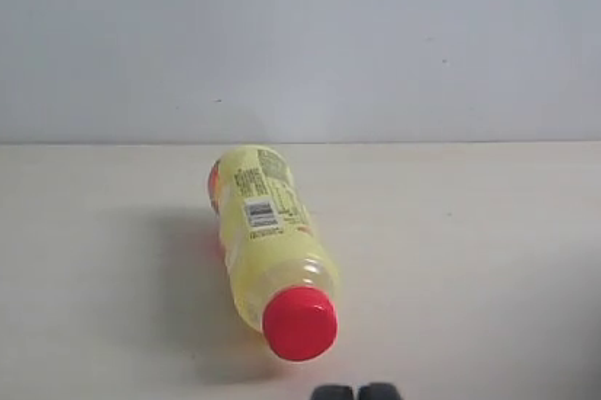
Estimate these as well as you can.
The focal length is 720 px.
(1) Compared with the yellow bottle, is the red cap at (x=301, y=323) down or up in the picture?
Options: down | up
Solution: down
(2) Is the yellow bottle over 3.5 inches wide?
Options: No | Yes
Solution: No
